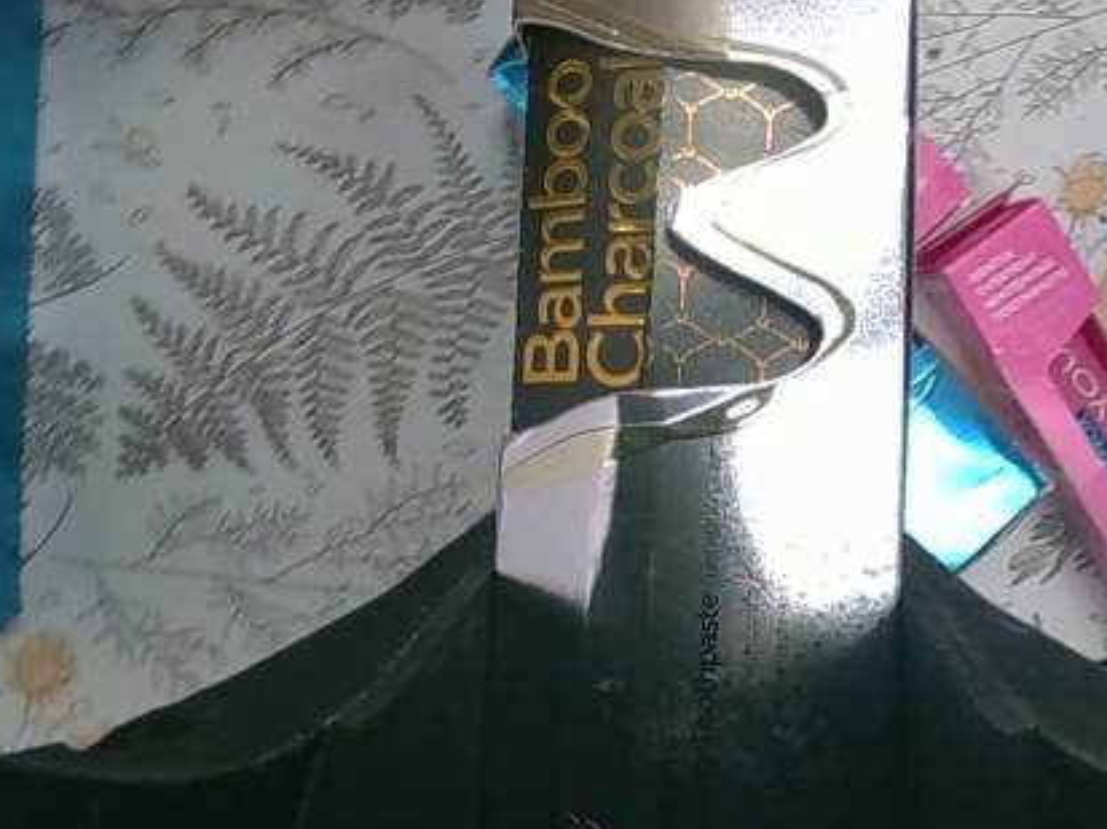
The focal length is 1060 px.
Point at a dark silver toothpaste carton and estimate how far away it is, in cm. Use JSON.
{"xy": [695, 631], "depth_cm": 11.1}
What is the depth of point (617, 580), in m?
0.11
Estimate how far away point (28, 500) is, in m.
0.31
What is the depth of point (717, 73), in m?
0.12
